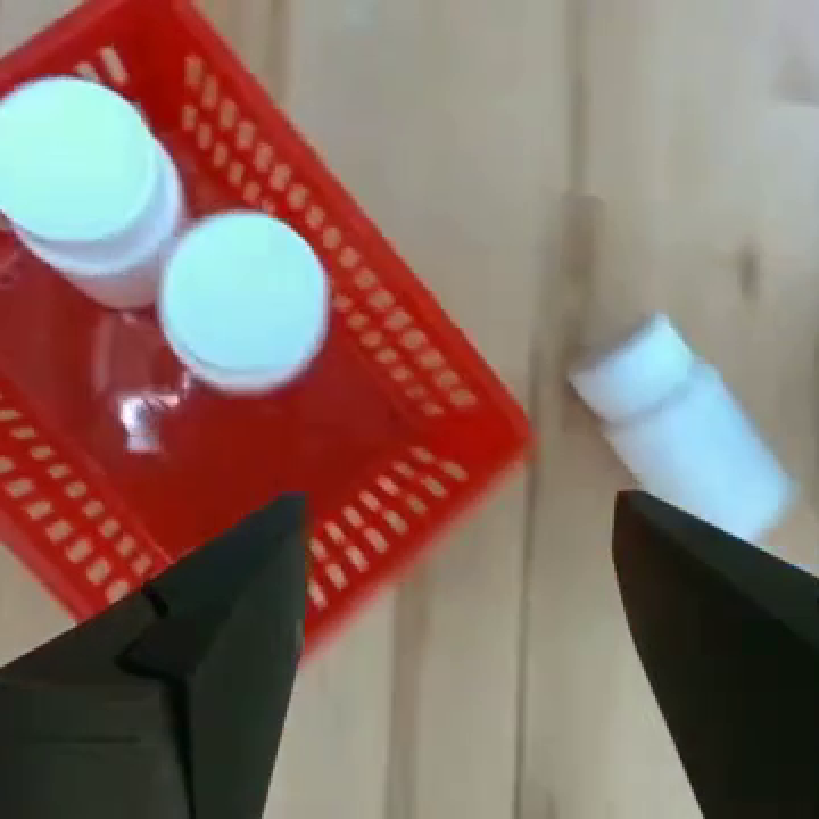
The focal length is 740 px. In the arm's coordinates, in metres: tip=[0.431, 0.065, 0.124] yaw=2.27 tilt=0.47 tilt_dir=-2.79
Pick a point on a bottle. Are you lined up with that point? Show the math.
Bottle: pixel (78, 171)
Going straight down, the gripper lands at: (384, 497)
Offset right in the image ~ -0.073 m
Offset up in the image ~ 0.070 m
Image right, in the arm's axes = (cos(yaw), sin(yaw)) = (cos(2.27), sin(2.27)) = (-0.644, 0.765)
Image up, in the arm's axes = (-sin(yaw), cos(yaw)) = (-0.765, -0.644)
Move = offset right * image right + offset up * image up = -0.073 * (-0.644, 0.765) + 0.070 * (-0.765, -0.644) = (-0.007, -0.101) m
Goal = tip + move = (0.431, 0.065) + (-0.007, -0.101) = (0.424, -0.036) m
Length of the move = sqrt((-0.007)**2 + (-0.101)**2) = 0.101 m
Lined up (within 0.02 m)? 0.101 >= 0.02, so no
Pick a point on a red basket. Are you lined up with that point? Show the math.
Red basket: pixel (108, 462)
Going straight down, the gripper lands at: (384, 497)
Offset right in the image ~ -0.081 m
Offset up in the image ~ 0.009 m
Image right, in the arm's axes = (cos(yaw), sin(yaw)) = (cos(2.27), sin(2.27)) = (-0.644, 0.765)
Image up, in the arm's axes = (-sin(yaw), cos(yaw)) = (-0.765, -0.644)
Move = offset right * image right + offset up * image up = -0.081 * (-0.644, 0.765) + 0.009 * (-0.765, -0.644) = (0.045, -0.068) m
Goal = tip + move = (0.431, 0.065) + (0.045, -0.068) = (0.476, -0.003) m
Length of the move = sqrt(0.045**2 + (-0.068)**2) = 0.082 m
Lined up (within 0.02 m)? 0.082 >= 0.02, so no
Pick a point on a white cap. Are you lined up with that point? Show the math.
White cap: pixel (244, 285)
Going straight down, the gripper lands at: (384, 497)
Offset right in the image ~ -0.038 m
Offset up in the image ~ 0.048 m
Image right, in the arm's axes = (cos(yaw), sin(yaw)) = (cos(2.27), sin(2.27)) = (-0.644, 0.765)
Image up, in the arm's axes = (-sin(yaw), cos(yaw)) = (-0.765, -0.644)
Move = offset right * image right + offset up * image up = -0.038 * (-0.644, 0.765) + 0.048 * (-0.765, -0.644) = (-0.012, -0.060) m
Goal = tip + move = (0.431, 0.065) + (-0.012, -0.060) = (0.419, 0.005) m
Length of the move = sqrt((-0.012)**2 + (-0.060)**2) = 0.061 m
Lined up (within 0.02 m)? 0.061 >= 0.02, so no
